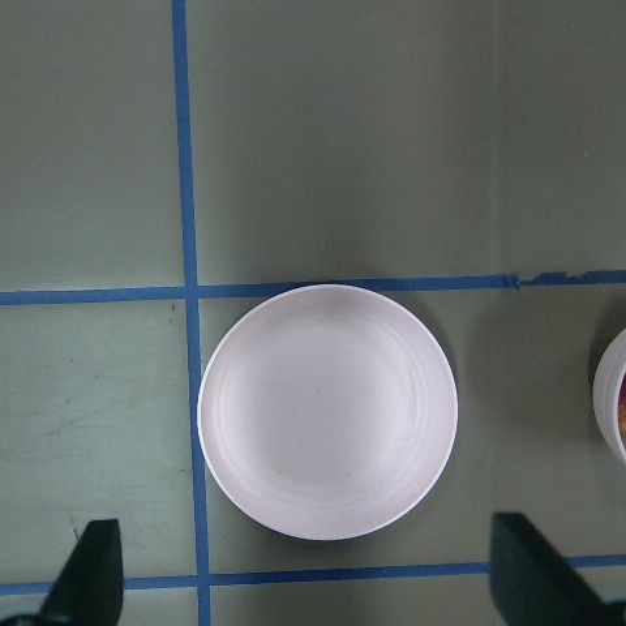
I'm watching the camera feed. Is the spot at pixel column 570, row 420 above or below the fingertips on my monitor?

Above

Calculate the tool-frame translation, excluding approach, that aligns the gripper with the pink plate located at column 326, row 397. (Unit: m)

Right by 0.045 m, then down by 0.042 m

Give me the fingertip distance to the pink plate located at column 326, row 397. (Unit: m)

About 0.325 m

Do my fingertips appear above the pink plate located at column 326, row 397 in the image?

No

